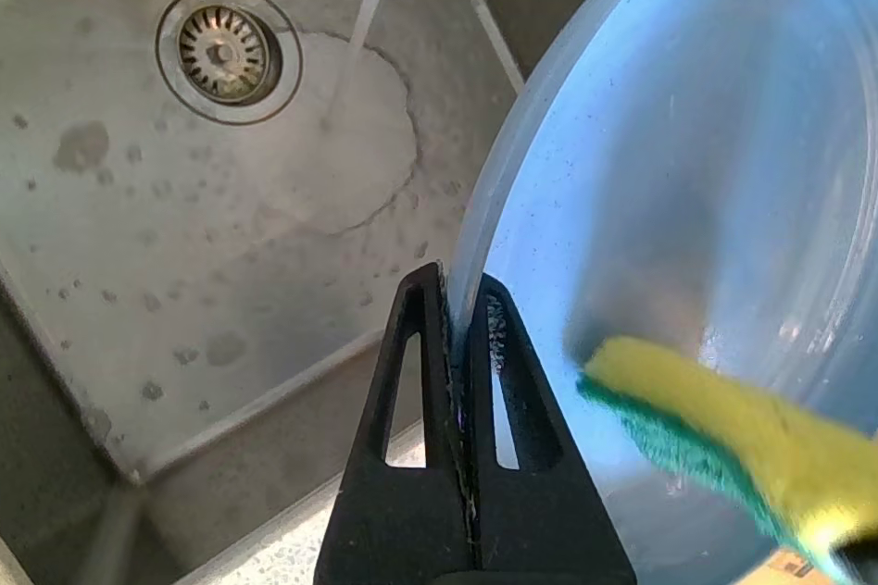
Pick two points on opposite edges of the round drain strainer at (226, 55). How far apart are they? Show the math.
Actual size ≈ 8.1 cm
Opposite edges: (181, 55), (280, 55)
Size in pixels = 280 − 181 = 99 px
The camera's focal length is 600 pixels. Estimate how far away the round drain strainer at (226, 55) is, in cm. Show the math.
Depth = focal length × actual size ÷ size in pixels = 600 × 8.1 ÷ 99 = 49.1 cm
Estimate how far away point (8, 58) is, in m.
0.452
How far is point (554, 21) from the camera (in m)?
0.536
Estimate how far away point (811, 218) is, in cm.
20.3
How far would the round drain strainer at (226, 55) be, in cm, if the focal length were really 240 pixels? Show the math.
Depth = focal length × actual size ÷ size in pixels = 240 × 8.1 ÷ 99 = 19.6 cm
